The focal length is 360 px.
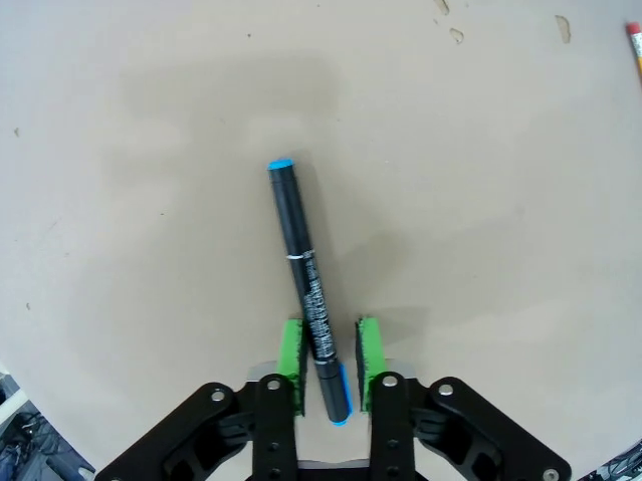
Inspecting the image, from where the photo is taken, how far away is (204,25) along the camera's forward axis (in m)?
0.11

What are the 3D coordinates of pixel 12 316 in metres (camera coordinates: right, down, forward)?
(-0.180, 0.044, 0.154)

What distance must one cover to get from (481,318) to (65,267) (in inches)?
7.88

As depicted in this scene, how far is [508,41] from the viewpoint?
0.374ft

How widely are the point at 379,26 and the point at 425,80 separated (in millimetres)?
26

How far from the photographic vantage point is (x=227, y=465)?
19.9cm

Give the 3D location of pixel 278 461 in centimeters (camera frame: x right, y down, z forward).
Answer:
(-1.0, 5.3, 7.6)

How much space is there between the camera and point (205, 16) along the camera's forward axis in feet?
0.36

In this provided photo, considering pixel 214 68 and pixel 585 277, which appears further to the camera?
pixel 585 277

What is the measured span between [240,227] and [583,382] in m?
0.23

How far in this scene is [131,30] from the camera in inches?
4.28

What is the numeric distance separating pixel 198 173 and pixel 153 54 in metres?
0.05

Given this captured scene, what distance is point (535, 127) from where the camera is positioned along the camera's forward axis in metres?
0.13

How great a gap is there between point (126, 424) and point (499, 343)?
0.22 meters

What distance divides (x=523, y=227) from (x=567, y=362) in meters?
0.10

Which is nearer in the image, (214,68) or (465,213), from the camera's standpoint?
(214,68)

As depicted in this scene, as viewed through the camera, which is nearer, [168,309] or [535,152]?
[535,152]

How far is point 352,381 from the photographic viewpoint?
170 mm

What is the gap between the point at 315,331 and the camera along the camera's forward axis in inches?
5.74

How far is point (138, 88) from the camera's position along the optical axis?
0.386 feet

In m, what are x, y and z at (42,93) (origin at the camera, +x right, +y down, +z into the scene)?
(-0.119, -0.063, 0.114)
